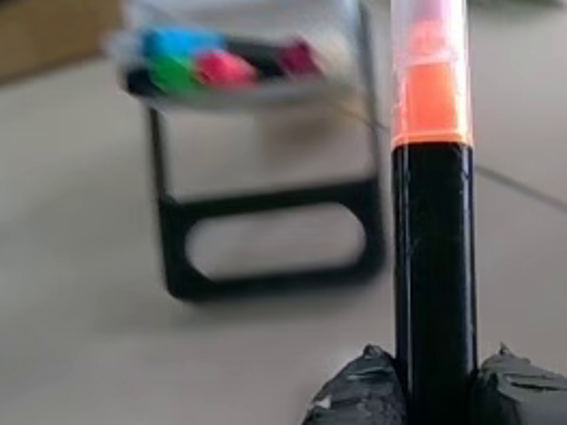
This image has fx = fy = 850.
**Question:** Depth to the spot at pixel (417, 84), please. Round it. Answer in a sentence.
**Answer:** Seen from the camera, the spot at pixel (417, 84) lies at a depth of 4 inches.

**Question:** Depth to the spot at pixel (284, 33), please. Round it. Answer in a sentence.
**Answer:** Seen from the camera, the spot at pixel (284, 33) lies at a depth of 11 inches.

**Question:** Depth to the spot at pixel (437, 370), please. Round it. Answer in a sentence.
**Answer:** Seen from the camera, the spot at pixel (437, 370) lies at a depth of 4 inches.

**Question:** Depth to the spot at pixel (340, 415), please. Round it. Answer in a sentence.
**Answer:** Seen from the camera, the spot at pixel (340, 415) lies at a depth of 3 inches.

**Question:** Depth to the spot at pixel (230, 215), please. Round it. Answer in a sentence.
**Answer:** Seen from the camera, the spot at pixel (230, 215) lies at a depth of 11 inches.

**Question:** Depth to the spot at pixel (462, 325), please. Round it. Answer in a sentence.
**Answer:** Seen from the camera, the spot at pixel (462, 325) lies at a depth of 4 inches.

